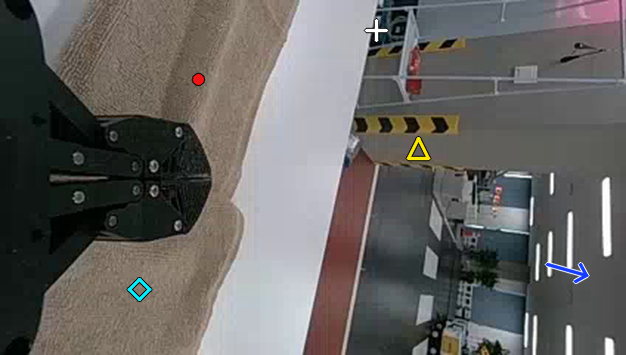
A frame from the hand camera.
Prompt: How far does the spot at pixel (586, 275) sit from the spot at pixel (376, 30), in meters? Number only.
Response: 6.25

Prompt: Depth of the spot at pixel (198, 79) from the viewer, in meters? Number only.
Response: 0.25

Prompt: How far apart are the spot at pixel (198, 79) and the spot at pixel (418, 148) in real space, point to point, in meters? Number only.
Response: 2.47

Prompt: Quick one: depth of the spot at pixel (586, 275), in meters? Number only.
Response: 5.84

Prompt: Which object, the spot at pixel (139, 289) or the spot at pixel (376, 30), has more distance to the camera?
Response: spot at pixel (376, 30)

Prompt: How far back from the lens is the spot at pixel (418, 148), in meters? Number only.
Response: 2.55

